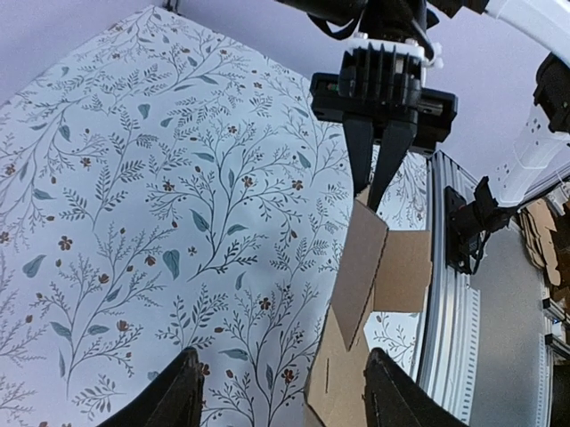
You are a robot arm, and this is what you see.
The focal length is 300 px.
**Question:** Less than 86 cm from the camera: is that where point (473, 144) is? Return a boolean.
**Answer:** true

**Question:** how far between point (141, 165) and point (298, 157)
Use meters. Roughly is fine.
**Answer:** 0.23

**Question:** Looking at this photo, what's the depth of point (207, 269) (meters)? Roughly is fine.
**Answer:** 0.33

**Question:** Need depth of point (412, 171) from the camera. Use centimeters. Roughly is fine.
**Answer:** 58

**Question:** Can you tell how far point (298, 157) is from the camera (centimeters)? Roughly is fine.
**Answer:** 47

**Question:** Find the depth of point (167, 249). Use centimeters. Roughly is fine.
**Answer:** 32

